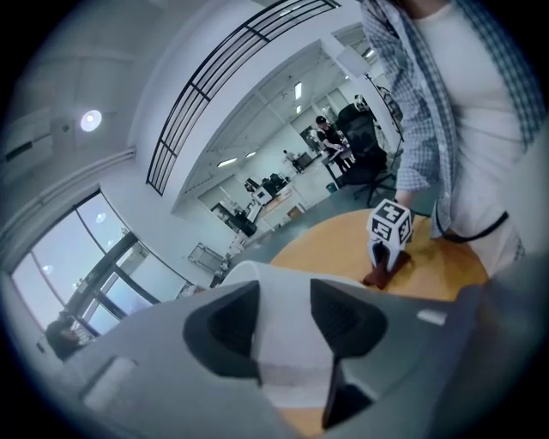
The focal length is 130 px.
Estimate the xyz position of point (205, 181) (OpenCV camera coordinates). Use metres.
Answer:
(-2.760, -1.386, 4.311)

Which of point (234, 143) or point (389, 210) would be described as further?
point (234, 143)

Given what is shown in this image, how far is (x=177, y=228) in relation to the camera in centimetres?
309.2

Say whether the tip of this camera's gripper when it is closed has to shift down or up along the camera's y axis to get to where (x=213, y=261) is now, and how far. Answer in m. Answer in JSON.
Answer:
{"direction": "down", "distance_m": 1.182}

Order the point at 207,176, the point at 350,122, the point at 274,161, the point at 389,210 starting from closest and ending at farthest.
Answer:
the point at 389,210, the point at 350,122, the point at 207,176, the point at 274,161

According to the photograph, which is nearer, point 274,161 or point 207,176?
point 207,176

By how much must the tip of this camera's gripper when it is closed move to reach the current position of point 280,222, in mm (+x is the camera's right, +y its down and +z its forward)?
(-5, 42, 3048)

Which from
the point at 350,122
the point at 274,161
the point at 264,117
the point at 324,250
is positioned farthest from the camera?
the point at 274,161

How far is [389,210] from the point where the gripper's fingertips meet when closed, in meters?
0.274

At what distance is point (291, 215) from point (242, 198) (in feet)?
10.354

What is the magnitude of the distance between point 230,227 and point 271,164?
3.247 m

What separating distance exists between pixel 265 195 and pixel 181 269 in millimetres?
2920

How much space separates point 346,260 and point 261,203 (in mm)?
3058

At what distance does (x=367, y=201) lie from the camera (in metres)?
1.507

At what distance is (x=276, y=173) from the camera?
18.363 ft

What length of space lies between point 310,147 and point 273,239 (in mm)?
4394

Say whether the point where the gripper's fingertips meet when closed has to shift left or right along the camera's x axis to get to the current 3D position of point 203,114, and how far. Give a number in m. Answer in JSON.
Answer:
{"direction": "left", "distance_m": 1.392}

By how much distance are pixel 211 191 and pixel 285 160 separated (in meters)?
3.325

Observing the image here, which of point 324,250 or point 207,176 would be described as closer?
point 324,250

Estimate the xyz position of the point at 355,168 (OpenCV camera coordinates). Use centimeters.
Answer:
(98.7, -65.8, 149.1)

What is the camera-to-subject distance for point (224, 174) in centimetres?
501.5

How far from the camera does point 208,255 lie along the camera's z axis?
3337 mm

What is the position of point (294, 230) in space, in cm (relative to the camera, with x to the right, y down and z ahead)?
(28.9, 22.8, 251.7)

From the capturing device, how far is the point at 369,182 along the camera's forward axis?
1168 millimetres

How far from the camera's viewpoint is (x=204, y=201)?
421.3 cm

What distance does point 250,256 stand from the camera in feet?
9.858

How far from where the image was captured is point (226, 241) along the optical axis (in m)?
4.039
